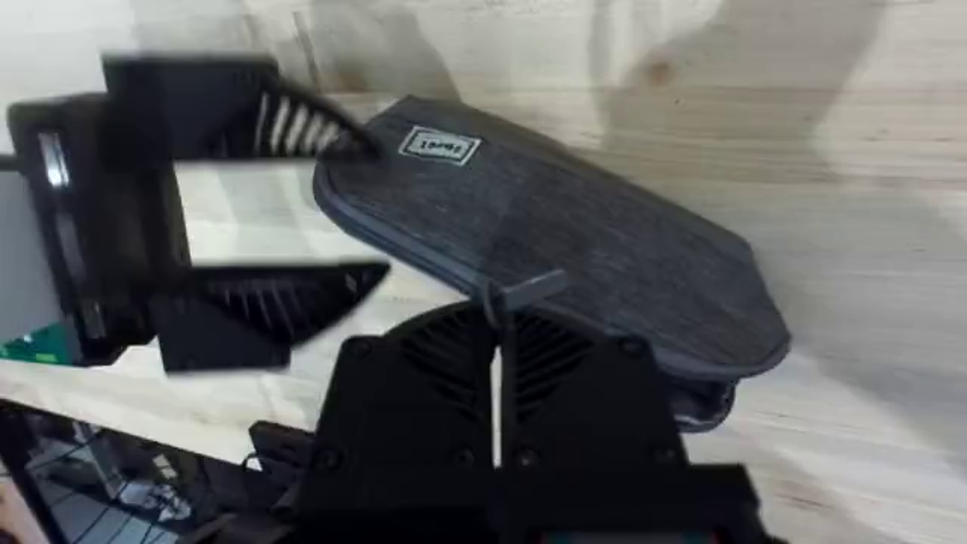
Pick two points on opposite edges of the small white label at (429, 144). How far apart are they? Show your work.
True size ~ 3.6 cm
Edges: (403, 139), (474, 153)
Size in pixels = sqrt((474 - 403)**2 + (153 - 139)**2) = 72 px
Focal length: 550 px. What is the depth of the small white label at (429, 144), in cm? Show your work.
Distance = focal length * true size / size in pixels = 550 * 3.6 / 72 = 27.5 cm
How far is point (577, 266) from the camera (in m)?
0.226
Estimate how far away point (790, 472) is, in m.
0.329
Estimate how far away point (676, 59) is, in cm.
25.6
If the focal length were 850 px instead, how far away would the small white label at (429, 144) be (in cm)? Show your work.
Distance = focal length * true size / size in pixels = 850 * 3.6 / 72 = 42.5 cm
